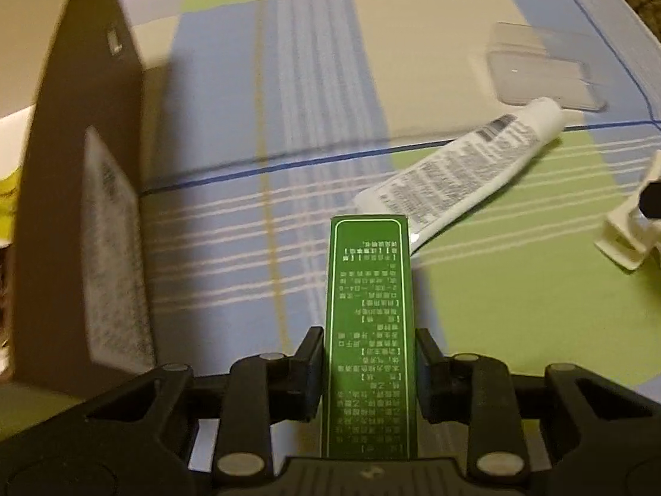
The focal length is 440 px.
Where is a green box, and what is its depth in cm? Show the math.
Location: (369, 329)
Edges: (324, 337), (415, 337)
Apparent size = 415 − 324 = 91 px
Real size ≈ 2.8 cm
Depth = focal length × real size ÷ apparent size = 440 × 2.8 ÷ 91 = 13.5 cm
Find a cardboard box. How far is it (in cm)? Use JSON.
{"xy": [79, 186], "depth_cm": 14.3}
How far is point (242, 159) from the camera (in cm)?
25.0
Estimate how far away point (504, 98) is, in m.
0.285
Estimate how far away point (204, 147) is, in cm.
25.2
